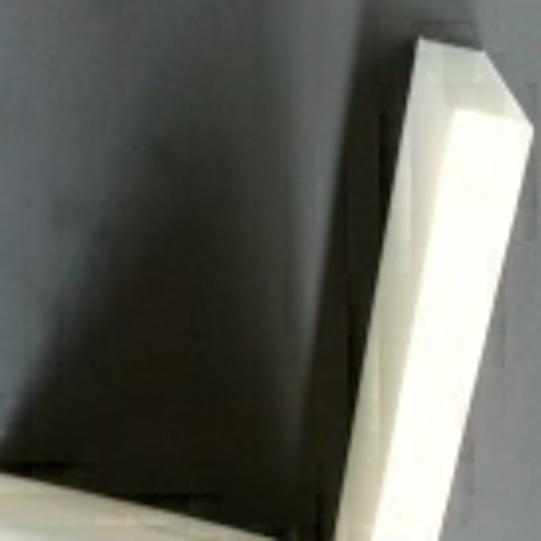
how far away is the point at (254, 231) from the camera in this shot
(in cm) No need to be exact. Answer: Approximately 19 centimetres.
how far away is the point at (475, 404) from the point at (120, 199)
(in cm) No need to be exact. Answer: Roughly 13 centimetres.
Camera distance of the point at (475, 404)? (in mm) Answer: I'd say 221 millimetres.
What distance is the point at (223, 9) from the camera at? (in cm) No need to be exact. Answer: That's 17 centimetres.
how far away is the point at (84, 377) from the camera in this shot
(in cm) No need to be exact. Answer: Roughly 20 centimetres.
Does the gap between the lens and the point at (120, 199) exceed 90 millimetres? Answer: yes
